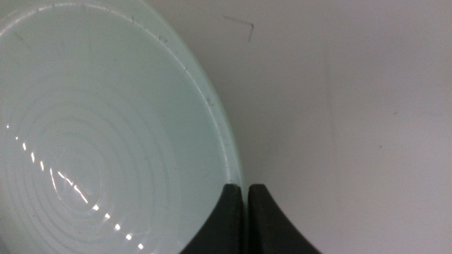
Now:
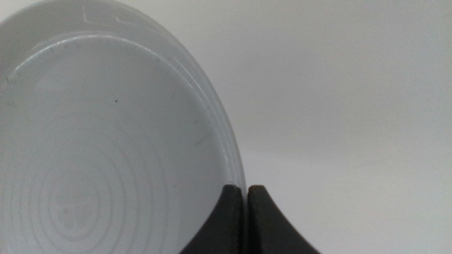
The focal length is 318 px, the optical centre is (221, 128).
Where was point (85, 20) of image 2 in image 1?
out of view
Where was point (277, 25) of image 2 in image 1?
out of view
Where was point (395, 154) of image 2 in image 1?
out of view
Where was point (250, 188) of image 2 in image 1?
on the gripper
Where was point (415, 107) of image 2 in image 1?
out of view
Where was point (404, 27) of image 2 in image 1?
out of view
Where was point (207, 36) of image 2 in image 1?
out of view
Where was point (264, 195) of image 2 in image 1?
on the gripper
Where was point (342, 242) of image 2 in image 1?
out of view
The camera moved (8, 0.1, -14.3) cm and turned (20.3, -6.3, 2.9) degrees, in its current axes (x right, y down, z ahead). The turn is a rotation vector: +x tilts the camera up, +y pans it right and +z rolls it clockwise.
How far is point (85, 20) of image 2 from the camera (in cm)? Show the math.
Match in image 1: out of view, so can't triangulate
Depth by eye: about 16.9 cm
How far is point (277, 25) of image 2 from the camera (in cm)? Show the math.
Match in image 1: out of view, so can't triangulate
Depth by eye: about 27.4 cm
